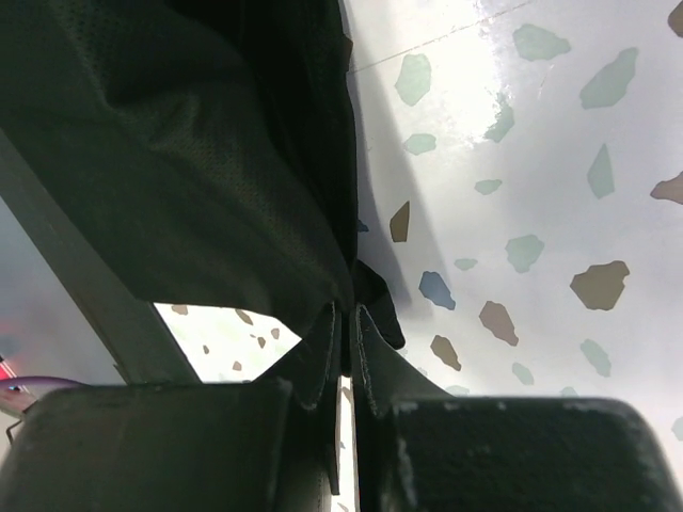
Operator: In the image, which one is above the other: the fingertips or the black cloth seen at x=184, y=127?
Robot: The black cloth seen at x=184, y=127.
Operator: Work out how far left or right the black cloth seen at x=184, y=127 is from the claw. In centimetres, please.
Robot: 4.0 cm left.
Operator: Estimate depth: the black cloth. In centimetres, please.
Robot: 10.5 cm.
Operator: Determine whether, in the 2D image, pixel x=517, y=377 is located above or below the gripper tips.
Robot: Below.
